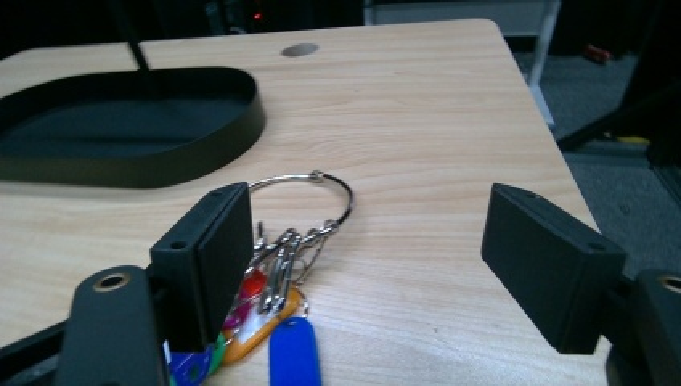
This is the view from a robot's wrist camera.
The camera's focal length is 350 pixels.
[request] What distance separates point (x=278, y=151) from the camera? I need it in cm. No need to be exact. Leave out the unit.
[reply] 28
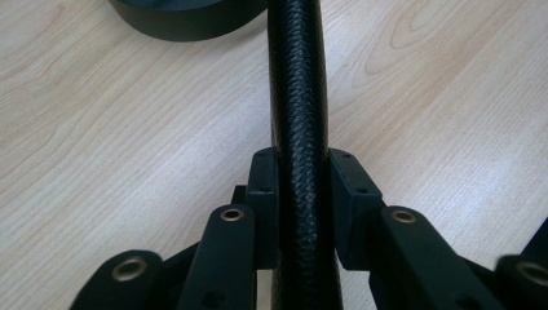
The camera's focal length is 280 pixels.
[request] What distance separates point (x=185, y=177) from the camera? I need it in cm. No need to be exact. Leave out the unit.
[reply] 18
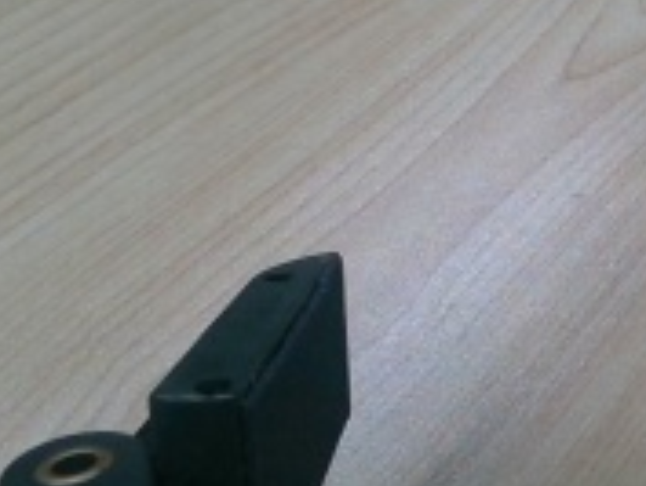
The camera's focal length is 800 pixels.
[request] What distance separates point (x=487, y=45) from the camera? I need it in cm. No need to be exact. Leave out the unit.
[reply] 18
